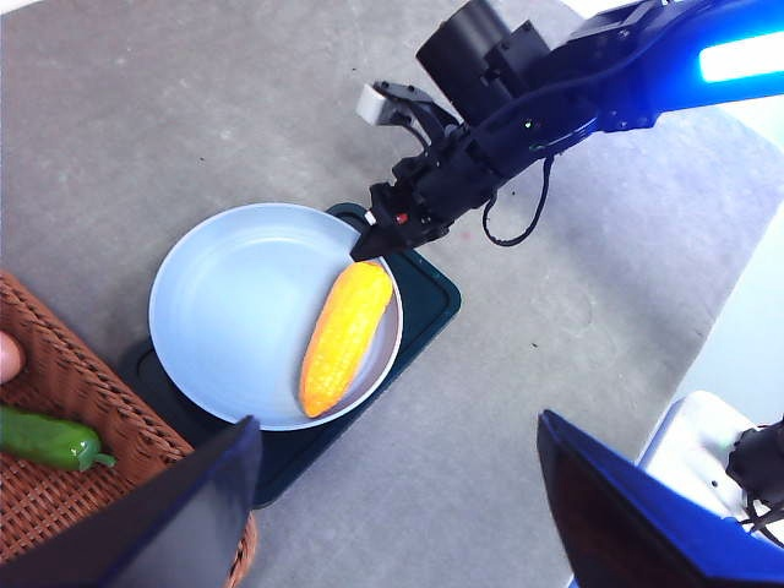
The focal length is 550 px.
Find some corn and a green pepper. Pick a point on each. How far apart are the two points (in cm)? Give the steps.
Corn: pixel (346, 337), depth: about 45.2 cm
Green pepper: pixel (43, 439), depth: about 36.4 cm
Gap across the image: about 19.7 cm
Depth gap = 45.2 - 36.4 = 8.8 cm
Total distance = sqrt(gap across the image^2 + depth gap^2) = sqrt(19.7^2 + 8.8^2) = 21.6 cm
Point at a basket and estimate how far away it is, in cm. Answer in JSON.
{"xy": [74, 369], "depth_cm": 37.6}
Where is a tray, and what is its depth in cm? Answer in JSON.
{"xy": [429, 300], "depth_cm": 53.4}
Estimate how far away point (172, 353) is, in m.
0.429
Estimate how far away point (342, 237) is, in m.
0.529
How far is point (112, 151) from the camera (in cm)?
55.2
